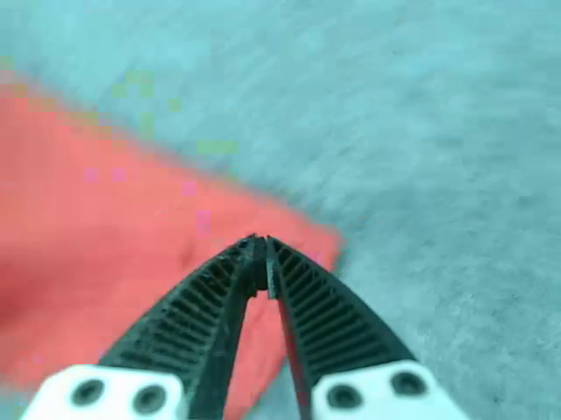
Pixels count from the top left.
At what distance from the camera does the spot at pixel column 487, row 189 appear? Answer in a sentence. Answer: Along the camera's viewing axis, the spot at pixel column 487, row 189 is 22.3 cm out.
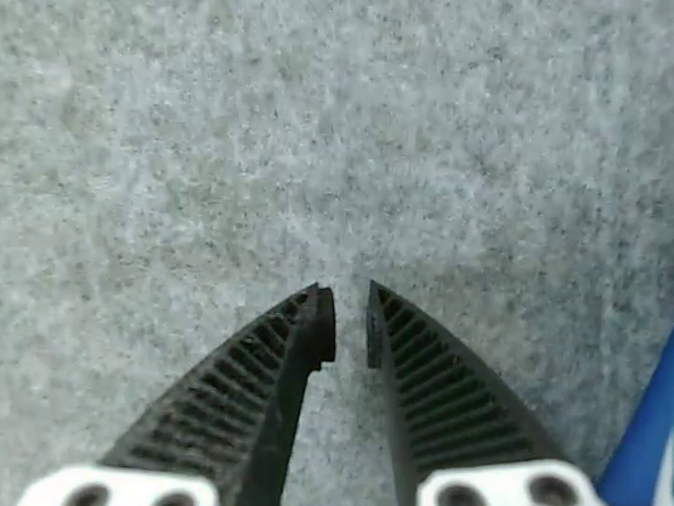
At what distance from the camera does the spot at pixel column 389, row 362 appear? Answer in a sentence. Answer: Along the camera's viewing axis, the spot at pixel column 389, row 362 is 10.9 cm out.
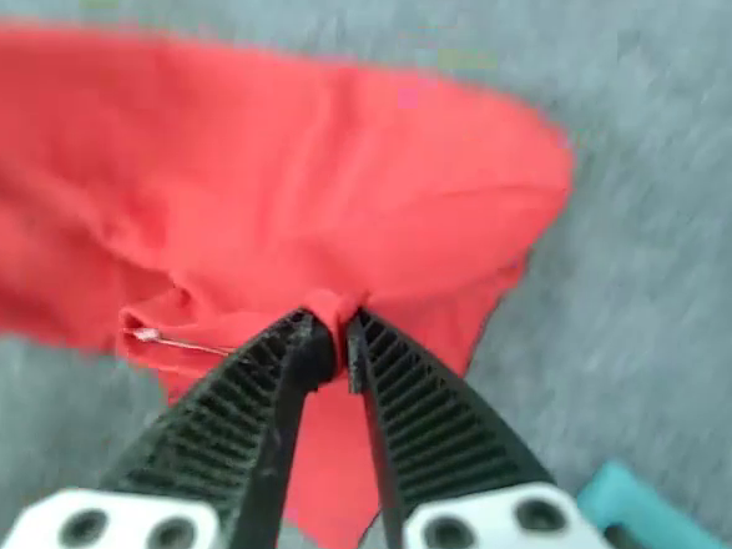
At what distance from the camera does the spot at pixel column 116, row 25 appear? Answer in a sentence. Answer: Along the camera's viewing axis, the spot at pixel column 116, row 25 is 26.7 cm out.
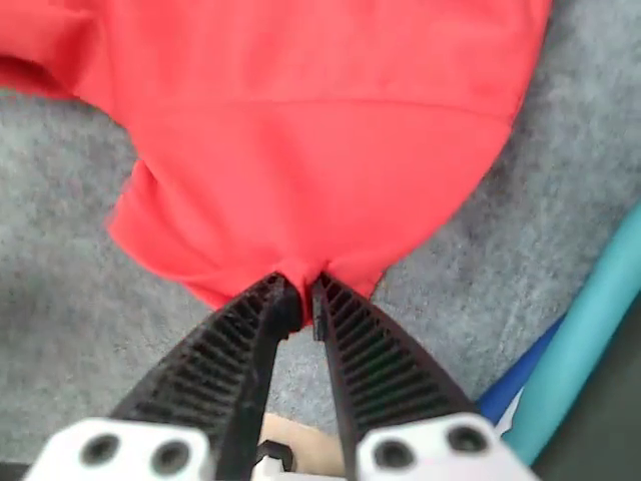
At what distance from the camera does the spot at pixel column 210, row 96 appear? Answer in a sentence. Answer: Along the camera's viewing axis, the spot at pixel column 210, row 96 is 19.6 cm out.
